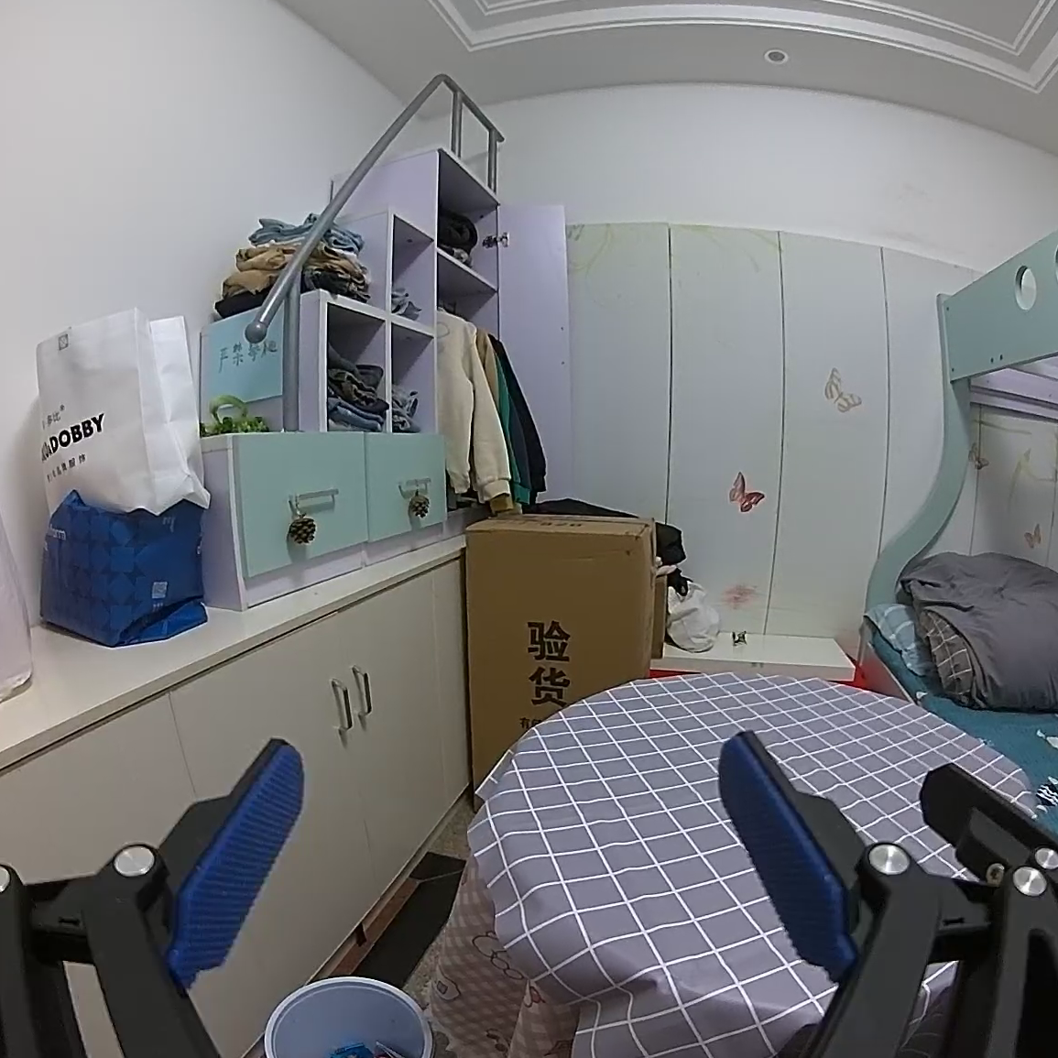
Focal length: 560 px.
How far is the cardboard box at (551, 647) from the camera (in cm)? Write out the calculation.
Real size ~ 46.3 cm
Edges: (468, 650), (652, 645)
Size in pixels = sqrt((652 - 468)**2 + (650 - 645)**2) = 184 px
Depth = focal length * real size / size in pixels = 560 * 46.3 / 184 = 140.9 cm
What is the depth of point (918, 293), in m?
1.401
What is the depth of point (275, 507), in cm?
91.2
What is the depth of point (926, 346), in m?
1.439
